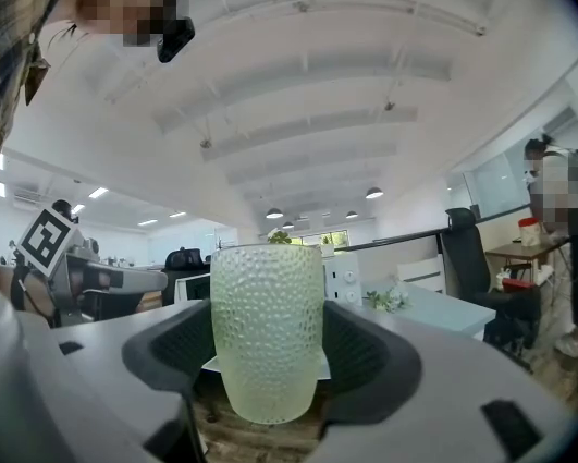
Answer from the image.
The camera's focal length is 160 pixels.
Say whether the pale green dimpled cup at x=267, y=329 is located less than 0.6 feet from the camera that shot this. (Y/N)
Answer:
Y
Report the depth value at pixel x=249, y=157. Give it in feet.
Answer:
The depth is 12.9 feet.
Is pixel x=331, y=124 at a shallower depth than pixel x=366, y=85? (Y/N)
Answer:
N
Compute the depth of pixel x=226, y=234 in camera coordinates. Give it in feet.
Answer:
Around 18.4 feet.
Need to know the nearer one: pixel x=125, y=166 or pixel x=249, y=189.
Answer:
Looks like pixel x=125, y=166.
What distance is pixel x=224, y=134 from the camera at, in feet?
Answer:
It's roughly 9.9 feet from the lens.
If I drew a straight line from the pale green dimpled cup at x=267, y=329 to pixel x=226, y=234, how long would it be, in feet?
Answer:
My estimate is 19.6 feet.
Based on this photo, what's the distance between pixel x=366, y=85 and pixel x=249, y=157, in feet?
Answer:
The distance is about 10.1 feet.
